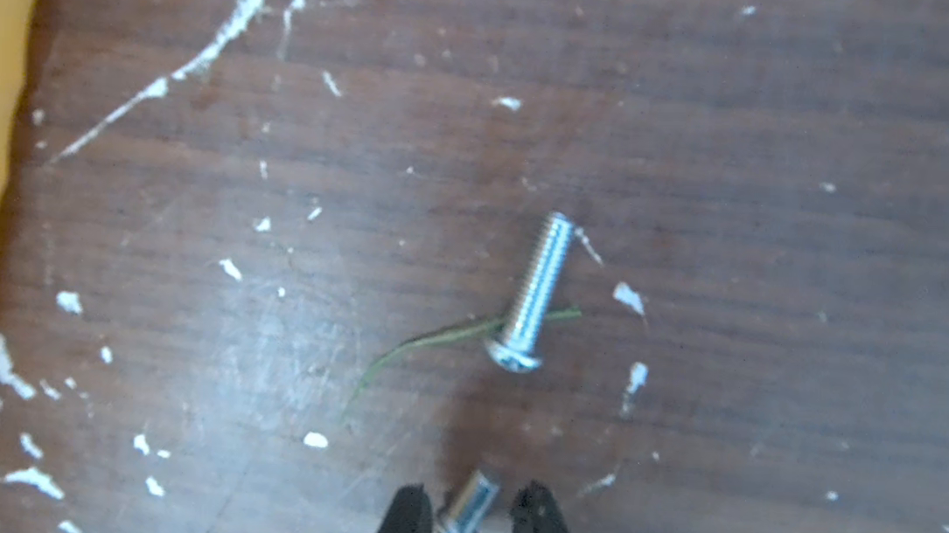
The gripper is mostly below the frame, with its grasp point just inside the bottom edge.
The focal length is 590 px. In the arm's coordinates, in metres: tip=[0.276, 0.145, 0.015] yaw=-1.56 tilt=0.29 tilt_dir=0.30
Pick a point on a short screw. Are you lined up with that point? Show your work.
Short screw: pixel (462, 515)
Going straight down, the gripper lands at: (467, 498)
Offset right in the image ≈ -0.001 m
Offset up in the image ≈ -0.003 m
Image right, in the arm's axes = (cos(yaw), sin(yaw)) = (cos(-1.56), sin(-1.56)) = (0.011, -1.000)
Image up, in the arm's axes = (-sin(yaw), cos(yaw)) = (1.000, 0.011)
Move = offset right × image right + offset up × image up = -0.001 × (0.011, -1.000) + (-0.003) × (1.000, 0.011) = (-0.003, 0.001) m
Target = tip + move = (0.276, 0.145) + (-0.003, 0.001) = (0.273, 0.146) m
Length of the move = √((-0.003)² + 0.001²) = 0.003 m
Lined up (within 0.02 m)? 0.003 < 0.02, so yes
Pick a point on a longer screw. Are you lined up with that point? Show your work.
Longer screw: pixel (532, 300)
Going straight down, the gripper lands at: (467, 498)
Offset right in the image ≈ 0.010 m
Offset up in the image ≈ 0.036 m
Image right, in the arm's axes = (cos(yaw), sin(yaw)) = (cos(-1.56), sin(-1.56)) = (0.011, -1.000)
Image up, in the arm's axes = (-sin(yaw), cos(yaw)) = (1.000, 0.011)
Move = offset right × image right + offset up × image up = 0.010 × (0.011, -1.000) + 0.036 × (1.000, 0.011) = (0.036, -0.010) m
Target = tip + move = (0.276, 0.145) + (0.036, -0.010) = (0.312, 0.135) m
Length of the move = √(0.036² + (-0.010)²) = 0.037 m
Lined up (within 0.02 m)? 0.037 ≥ 0.02, so no
